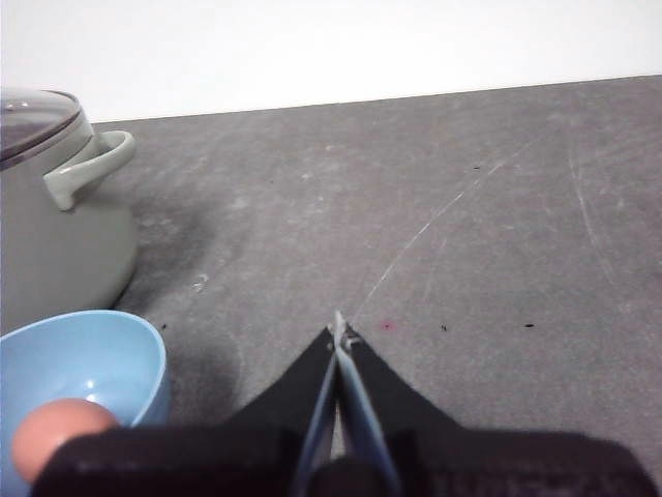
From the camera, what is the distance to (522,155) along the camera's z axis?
0.515 metres

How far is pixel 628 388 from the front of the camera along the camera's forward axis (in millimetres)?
252

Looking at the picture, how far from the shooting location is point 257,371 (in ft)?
0.960

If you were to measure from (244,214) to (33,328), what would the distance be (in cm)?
23.6

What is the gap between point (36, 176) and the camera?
272mm

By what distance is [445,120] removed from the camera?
637 mm

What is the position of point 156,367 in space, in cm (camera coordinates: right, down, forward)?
(-9.5, 6.2, 24.4)

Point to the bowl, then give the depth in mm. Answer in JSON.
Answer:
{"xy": [115, 362], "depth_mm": 271}

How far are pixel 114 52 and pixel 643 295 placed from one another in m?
0.784

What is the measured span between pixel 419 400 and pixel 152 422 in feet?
0.536

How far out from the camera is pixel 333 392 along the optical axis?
11.4 centimetres

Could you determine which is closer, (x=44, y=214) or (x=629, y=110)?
(x=44, y=214)

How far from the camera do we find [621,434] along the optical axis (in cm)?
23.2

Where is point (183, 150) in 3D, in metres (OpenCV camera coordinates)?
(-0.215, -0.133, 0.646)

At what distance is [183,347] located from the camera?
1.043ft

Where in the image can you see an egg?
[57, 436]

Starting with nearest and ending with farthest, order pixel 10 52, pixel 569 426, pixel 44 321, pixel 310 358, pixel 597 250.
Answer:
pixel 310 358 < pixel 569 426 < pixel 44 321 < pixel 597 250 < pixel 10 52

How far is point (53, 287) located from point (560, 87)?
0.707 meters

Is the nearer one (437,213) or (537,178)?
(437,213)
